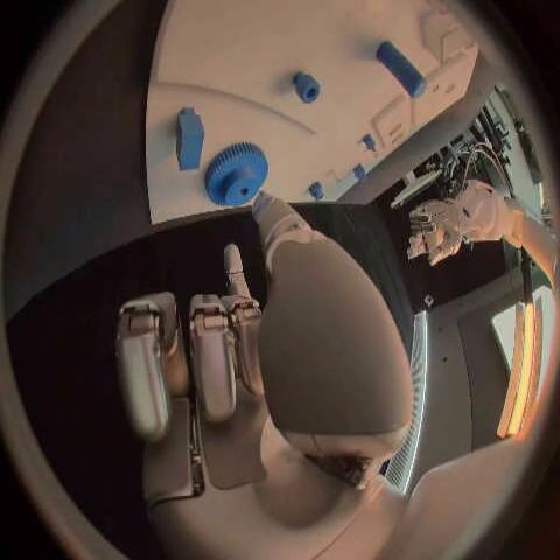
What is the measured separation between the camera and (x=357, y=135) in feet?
0.536

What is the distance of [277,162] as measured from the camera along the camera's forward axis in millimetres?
159

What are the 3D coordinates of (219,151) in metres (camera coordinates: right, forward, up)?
(-0.047, 0.108, 0.085)

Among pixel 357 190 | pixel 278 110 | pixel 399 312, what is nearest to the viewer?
pixel 278 110

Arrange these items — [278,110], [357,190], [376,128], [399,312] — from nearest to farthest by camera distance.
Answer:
[278,110] → [376,128] → [357,190] → [399,312]

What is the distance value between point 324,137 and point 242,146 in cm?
10.0

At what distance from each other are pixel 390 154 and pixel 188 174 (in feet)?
1.283

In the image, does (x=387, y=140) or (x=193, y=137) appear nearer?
(x=193, y=137)

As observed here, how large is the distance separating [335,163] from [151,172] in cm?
24.1

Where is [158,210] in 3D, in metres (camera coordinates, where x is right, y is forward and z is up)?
(-0.112, 0.118, 0.053)

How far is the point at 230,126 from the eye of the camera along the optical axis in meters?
0.092

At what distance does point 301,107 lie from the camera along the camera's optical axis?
0.100m

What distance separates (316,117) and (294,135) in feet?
0.087

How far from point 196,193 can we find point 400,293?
235.3 centimetres

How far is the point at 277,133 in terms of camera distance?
0.119 m

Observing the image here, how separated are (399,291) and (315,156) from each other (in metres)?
2.185

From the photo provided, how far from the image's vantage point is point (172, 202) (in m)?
0.123

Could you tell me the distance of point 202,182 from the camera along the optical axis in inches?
5.03

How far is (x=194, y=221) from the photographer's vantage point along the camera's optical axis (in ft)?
0.578

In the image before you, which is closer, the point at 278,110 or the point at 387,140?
the point at 278,110

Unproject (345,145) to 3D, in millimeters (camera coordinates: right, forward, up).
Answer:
(97, 176, 151)

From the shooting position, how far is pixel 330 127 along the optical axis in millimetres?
135

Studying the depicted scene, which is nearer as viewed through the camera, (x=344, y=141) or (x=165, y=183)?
(x=165, y=183)
